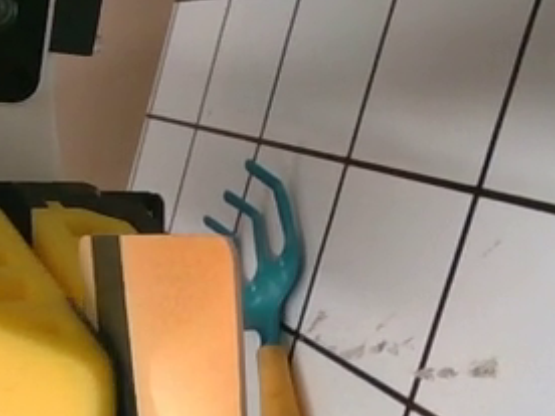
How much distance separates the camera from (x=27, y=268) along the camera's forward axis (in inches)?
5.37

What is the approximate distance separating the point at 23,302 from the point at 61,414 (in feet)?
0.067

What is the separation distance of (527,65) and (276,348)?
0.643 ft

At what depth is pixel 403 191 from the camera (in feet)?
1.302

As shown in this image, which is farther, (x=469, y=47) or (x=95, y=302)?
(x=469, y=47)

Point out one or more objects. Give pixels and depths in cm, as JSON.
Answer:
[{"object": "tan card", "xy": [192, 382], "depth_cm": 10.0}]

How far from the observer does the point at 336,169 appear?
44.7 cm

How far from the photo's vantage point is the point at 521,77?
0.350 meters

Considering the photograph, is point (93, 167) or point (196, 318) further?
point (93, 167)

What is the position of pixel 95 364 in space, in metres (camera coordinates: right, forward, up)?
(-0.027, 0.113, -0.023)

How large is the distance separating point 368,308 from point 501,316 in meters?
0.084

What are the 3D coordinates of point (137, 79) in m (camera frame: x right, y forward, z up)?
(-0.129, 0.739, 0.117)

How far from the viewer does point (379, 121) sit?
42.6 cm

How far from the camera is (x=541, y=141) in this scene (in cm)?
33.3

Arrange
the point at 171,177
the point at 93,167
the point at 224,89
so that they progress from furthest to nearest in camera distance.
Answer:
the point at 93,167
the point at 171,177
the point at 224,89

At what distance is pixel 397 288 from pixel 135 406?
29.1 cm

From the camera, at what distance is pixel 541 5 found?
35.0cm

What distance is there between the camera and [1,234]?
5.82 inches
